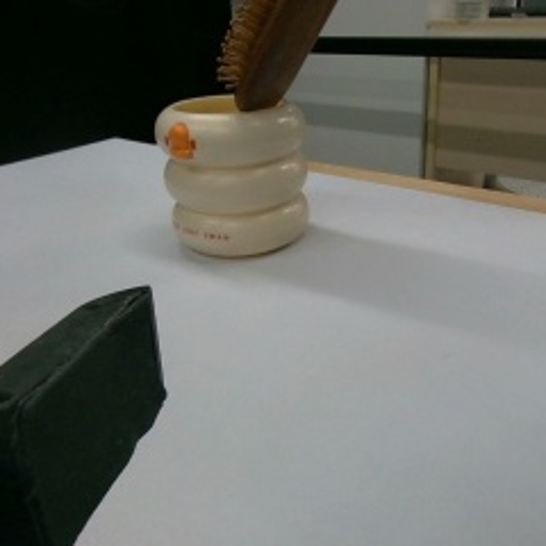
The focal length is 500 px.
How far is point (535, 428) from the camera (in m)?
0.209
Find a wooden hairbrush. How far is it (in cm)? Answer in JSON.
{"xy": [276, 26], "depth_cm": 27.8}
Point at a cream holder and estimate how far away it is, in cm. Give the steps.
Location: (237, 164)
Opposite edges: (164, 179), (305, 172)
Size in the image = √((305 - 164)² + (179 - 172)²) = 141 px
Physical size ≈ 9.8 cm
Depth = focal length · physical size / size in the image = 500 · 9.8 / 141 = 34.8 cm
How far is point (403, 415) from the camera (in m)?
0.218
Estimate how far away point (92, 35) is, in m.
1.397
